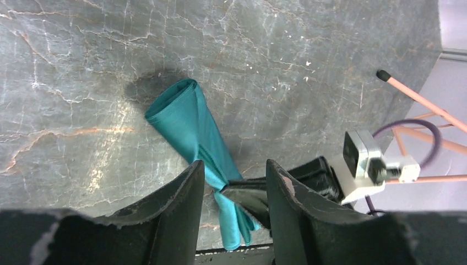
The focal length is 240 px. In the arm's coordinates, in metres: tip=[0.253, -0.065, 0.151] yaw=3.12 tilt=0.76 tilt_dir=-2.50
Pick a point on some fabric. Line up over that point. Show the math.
Fabric: pixel (179, 116)
Where the gripper would land: (171, 117)
Offset right in the image: about 0.008 m
Offset up in the image: about -0.001 m
Image right, in the arm's axes = (cos(yaw), sin(yaw)) = (cos(3.12), sin(3.12)) = (-1.000, 0.022)
Image up, in the arm's axes = (-sin(yaw), cos(yaw)) = (-0.022, -1.000)
Move = offset right * image right + offset up * image up = 0.008 * (-1.000, 0.022) + (-0.001) * (-0.022, -1.000) = (-0.008, 0.001) m
Target = tip + move = (0.253, -0.065) + (-0.008, 0.001) = (0.245, -0.064) m
Distance to move = sqrt((-0.008)^2 + 0.001^2) = 0.008 m
Lined up already (within 0.02 m)? 0.008 < 0.02, so yes
